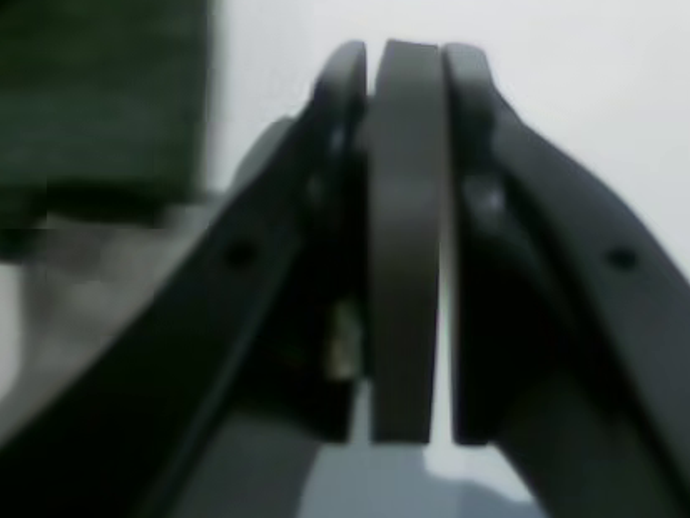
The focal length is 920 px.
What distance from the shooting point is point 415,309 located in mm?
93

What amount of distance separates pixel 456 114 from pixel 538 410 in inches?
1.29

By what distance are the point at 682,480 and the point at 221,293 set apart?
4.0 cm

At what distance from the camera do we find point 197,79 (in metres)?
0.164

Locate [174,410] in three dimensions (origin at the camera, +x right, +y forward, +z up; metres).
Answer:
(-0.012, 0.067, -0.011)

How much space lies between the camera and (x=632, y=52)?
168 millimetres

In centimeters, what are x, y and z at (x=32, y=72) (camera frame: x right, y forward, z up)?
(-5.4, 16.2, 3.3)

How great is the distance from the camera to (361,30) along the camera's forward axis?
164 mm

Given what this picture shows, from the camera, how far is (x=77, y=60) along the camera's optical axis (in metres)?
0.162

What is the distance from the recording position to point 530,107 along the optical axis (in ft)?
0.557

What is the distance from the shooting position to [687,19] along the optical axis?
166 millimetres

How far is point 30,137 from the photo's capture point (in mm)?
165

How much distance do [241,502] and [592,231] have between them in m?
0.038

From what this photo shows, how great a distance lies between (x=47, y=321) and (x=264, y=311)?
11.0cm

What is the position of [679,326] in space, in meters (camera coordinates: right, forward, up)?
(0.027, 0.072, -0.005)

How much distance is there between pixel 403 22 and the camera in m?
0.164
